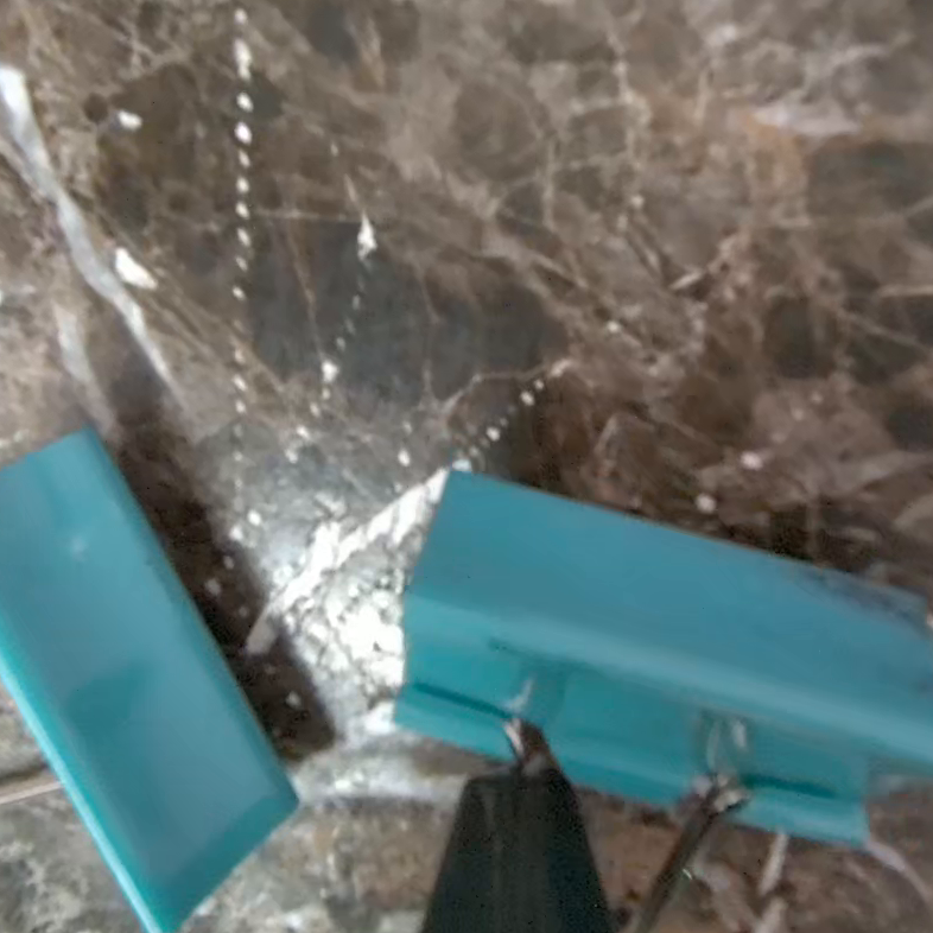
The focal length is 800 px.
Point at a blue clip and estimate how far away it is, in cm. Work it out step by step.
Location: (38, 537)
Opposite edges: (0, 469), (229, 873)
Size in the image = √((229 - 0)² + (873 - 469)²) = 464 px
Real size ≈ 5.0 cm
Depth = focal length · real size / size in the image = 800 · 5.0 / 464 = 8.6 cm
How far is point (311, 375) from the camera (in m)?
0.10
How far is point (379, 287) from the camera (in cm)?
9.7
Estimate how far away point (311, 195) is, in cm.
9.7
